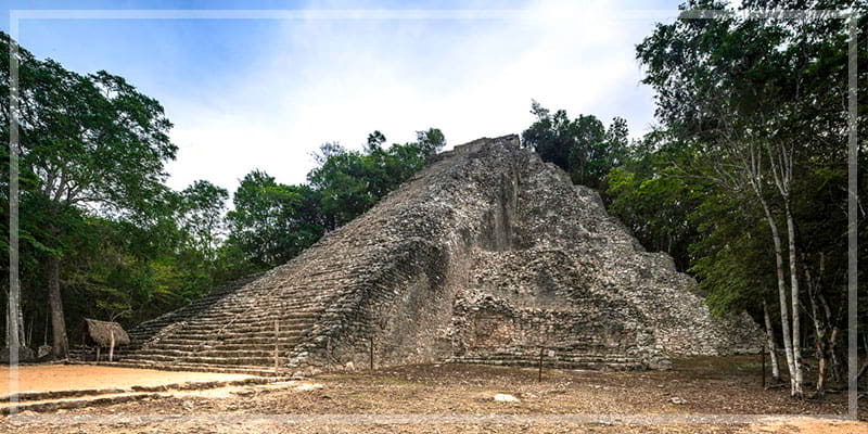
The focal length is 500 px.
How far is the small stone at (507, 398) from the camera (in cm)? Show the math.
Edge pixels: (491, 397), (520, 400)
True span: about 38.9 cm
Span in pixels = sqrt((520 - 491)^2 + (400 - 397)^2) = 29 px
Distance = focal length * true span / span in pixels = 500 * 38.9 / 29 = 670.7 cm
